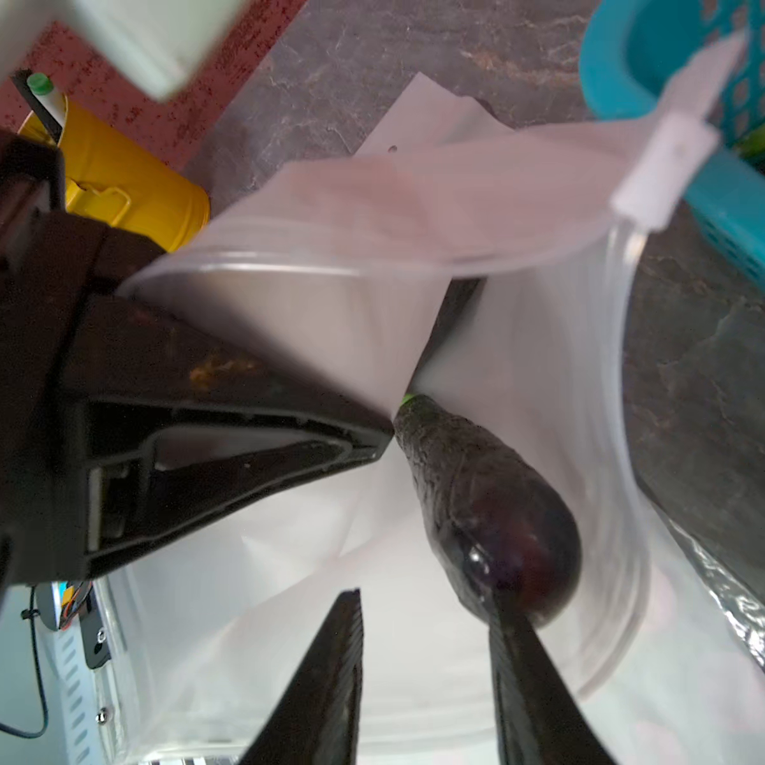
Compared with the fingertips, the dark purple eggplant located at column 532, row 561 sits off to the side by 2.2cm to the right.
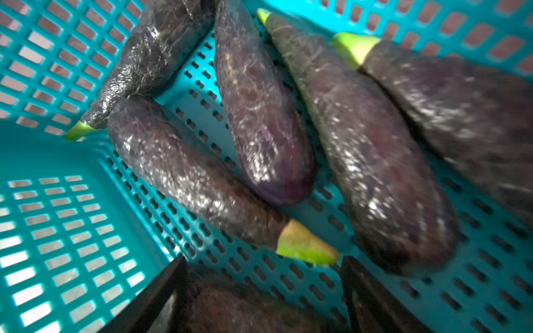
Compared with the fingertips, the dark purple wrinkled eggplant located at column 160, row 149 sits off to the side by 6.1cm to the left.
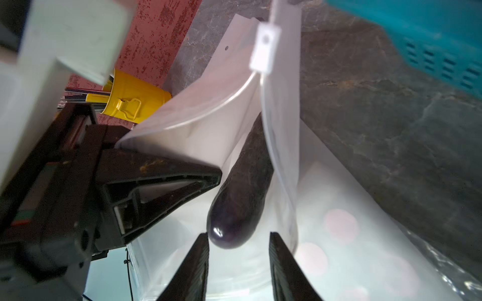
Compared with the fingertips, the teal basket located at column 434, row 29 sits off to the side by 6.5cm to the right.
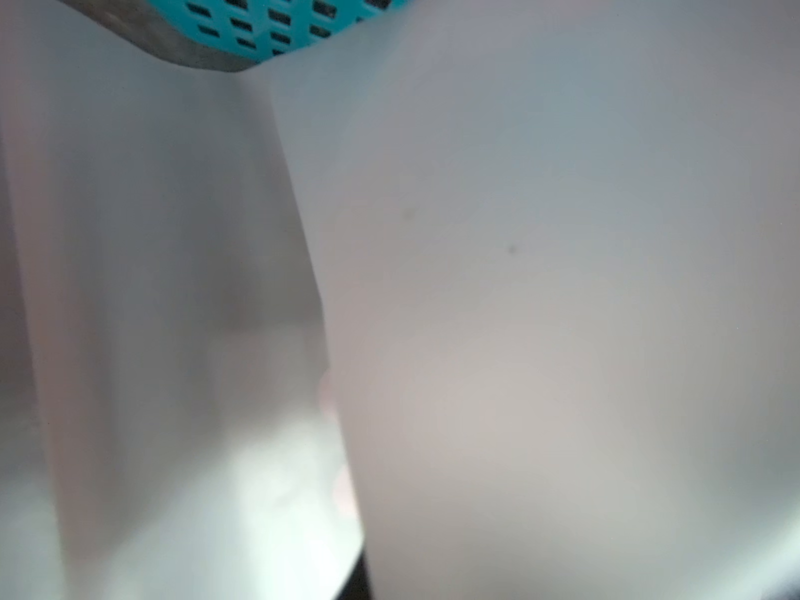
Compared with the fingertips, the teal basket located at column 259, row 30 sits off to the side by 6.5cm to the left.
